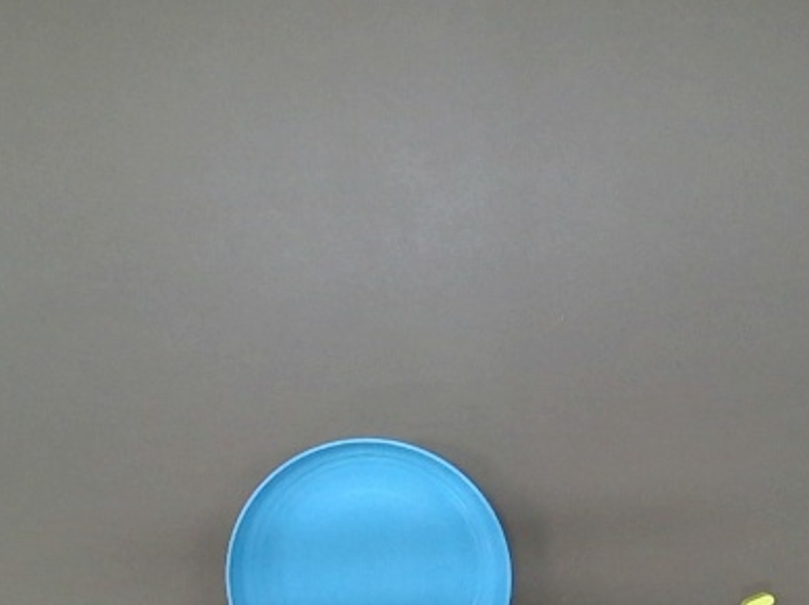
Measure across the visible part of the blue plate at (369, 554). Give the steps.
True span ≈ 19.8 cm
Edges: (227, 576), (510, 576)
Span in the image = 510 − 227 = 283 px
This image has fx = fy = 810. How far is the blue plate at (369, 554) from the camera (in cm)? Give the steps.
Distance from the camera = focal length × true span / span in the image = 810 × 19.8 / 283 = 56.7 cm
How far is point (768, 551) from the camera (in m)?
0.57
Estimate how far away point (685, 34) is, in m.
0.54
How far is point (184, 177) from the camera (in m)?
0.56
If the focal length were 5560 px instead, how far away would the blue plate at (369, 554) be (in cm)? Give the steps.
Distance from the camera = focal length × true span / span in the image = 5560 × 19.8 / 283 = 389.0 cm
